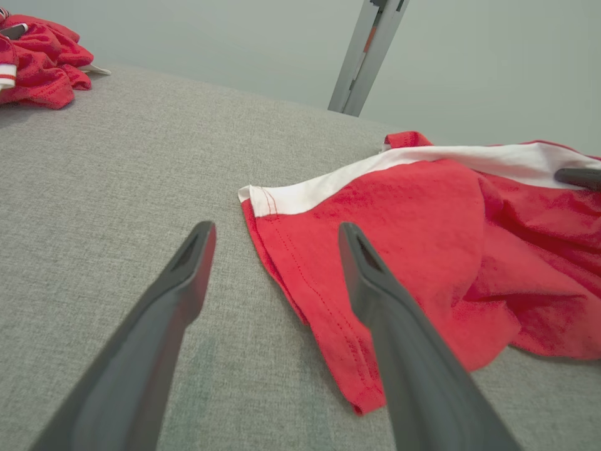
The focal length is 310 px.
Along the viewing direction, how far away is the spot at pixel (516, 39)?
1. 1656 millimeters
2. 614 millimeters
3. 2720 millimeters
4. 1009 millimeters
2

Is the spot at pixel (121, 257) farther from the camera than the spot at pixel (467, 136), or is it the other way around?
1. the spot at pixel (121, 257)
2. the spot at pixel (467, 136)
2

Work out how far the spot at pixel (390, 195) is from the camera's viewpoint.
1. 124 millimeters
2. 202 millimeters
2

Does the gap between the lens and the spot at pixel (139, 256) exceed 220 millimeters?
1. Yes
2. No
2

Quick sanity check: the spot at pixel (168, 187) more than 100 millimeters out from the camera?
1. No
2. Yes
2

